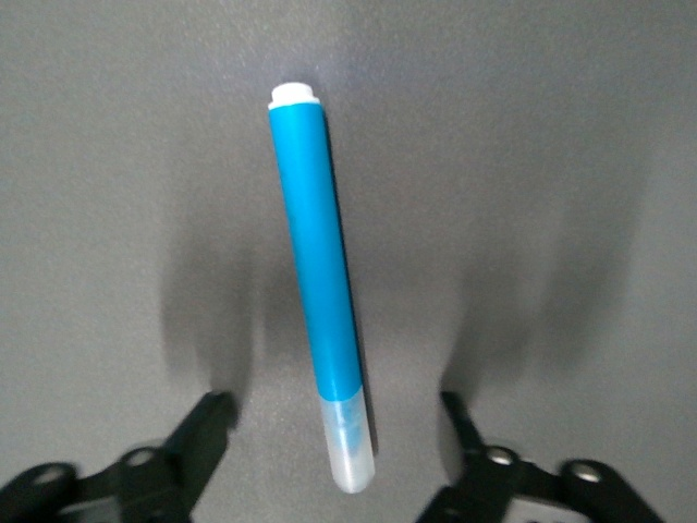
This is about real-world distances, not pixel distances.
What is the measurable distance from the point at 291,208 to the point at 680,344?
0.463 feet

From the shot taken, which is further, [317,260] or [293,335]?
[293,335]

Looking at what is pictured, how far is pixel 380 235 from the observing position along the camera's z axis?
13.7 cm

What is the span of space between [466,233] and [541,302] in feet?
0.117

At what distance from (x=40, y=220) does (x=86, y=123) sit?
0.116 ft

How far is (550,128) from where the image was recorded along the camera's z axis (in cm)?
13.0

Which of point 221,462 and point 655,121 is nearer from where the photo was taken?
point 655,121

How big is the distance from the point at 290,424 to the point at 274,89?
0.366 ft

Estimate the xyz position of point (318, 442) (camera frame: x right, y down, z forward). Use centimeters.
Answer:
(-1.2, 6.5, 15.2)

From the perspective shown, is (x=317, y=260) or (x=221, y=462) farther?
(x=221, y=462)

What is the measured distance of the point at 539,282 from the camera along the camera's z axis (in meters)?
0.141

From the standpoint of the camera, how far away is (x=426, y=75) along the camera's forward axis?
12.7 centimetres

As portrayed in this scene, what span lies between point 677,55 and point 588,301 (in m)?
0.079

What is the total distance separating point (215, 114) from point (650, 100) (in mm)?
134

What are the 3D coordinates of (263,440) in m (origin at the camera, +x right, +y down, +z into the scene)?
(-0.032, 0.064, 0.152)

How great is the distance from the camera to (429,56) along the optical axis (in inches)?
4.95

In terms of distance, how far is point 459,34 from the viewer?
0.125 metres

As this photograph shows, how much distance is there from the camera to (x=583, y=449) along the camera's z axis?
0.504ft

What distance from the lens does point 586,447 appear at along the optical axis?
0.154 metres

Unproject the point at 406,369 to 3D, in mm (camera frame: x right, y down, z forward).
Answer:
(19, 37, 147)

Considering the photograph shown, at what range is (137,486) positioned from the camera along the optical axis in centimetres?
9.5
